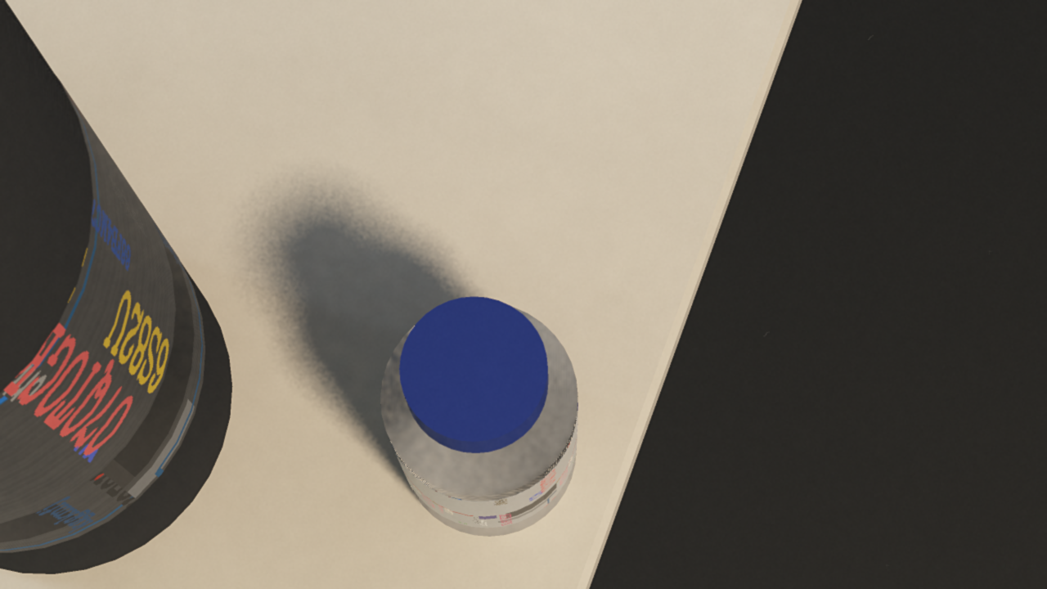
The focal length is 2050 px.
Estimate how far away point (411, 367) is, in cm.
41.4
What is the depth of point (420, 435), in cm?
42.7
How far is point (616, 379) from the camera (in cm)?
50.6
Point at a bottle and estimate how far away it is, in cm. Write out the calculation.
Position in the image: (483, 415)
Opposite edges: (396, 455), (574, 375)
Span in pixels = sqrt((574 - 396)**2 + (455 - 375)**2) = 195 px
Actual span ~ 4.2 cm
Distance from the camera = focal length * actual span / span in pixels = 2050 * 4.2 / 195 = 44.2 cm
